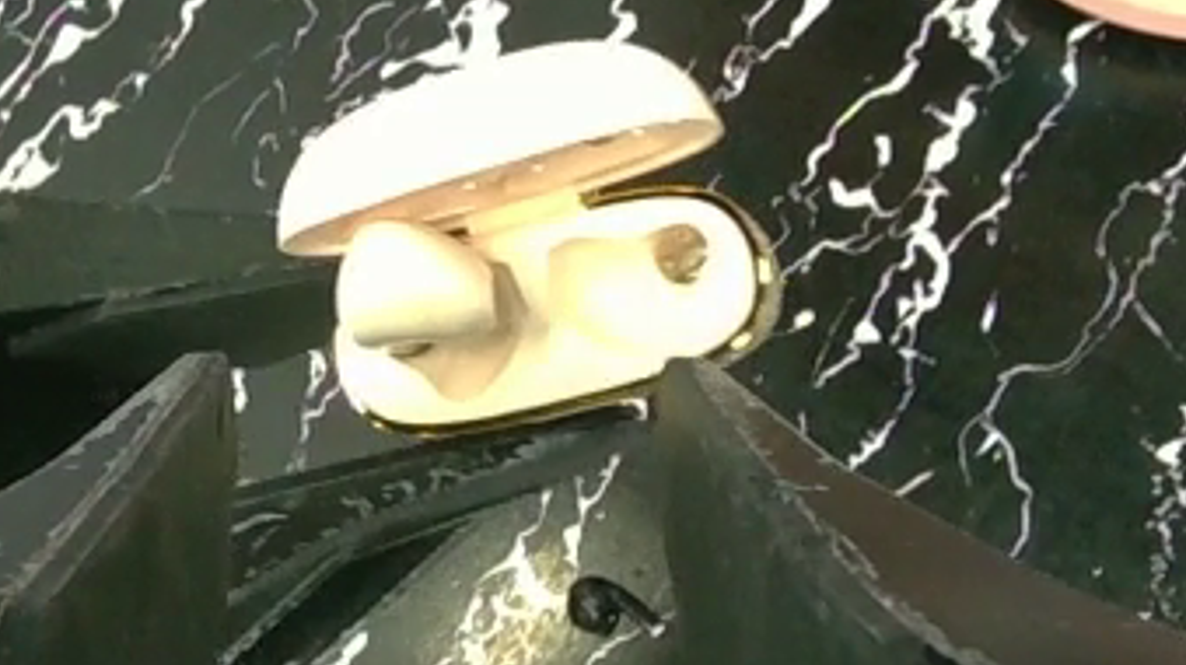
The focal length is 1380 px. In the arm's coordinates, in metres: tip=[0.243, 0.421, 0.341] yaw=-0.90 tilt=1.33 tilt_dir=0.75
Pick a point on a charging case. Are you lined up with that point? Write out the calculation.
Charging case: pixel (512, 285)
Going straight down, the gripper lands at: (483, 435)
Error right in the image ≈ 0.007 m
Error up in the image ≈ 0.015 m
Image right, in the arm's axes = (cos(yaw), sin(yaw)) = (cos(-0.90), sin(-0.90)) = (0.622, -0.783)
Image up, in the arm's axes = (-sin(yaw), cos(yaw)) = (0.783, 0.622)
Move = error right × image right + error up × image up = 0.007 × (0.622, -0.783) + 0.015 × (0.783, 0.622) = (0.016, 0.004) m
Target = tip + move = (0.243, 0.421) + (0.016, 0.004) = (0.259, 0.425) m
Distance to move = √(0.016² + 0.004²) = 0.016 m
Lined up (within 0.02 m)? 0.016 < 0.02, so yes
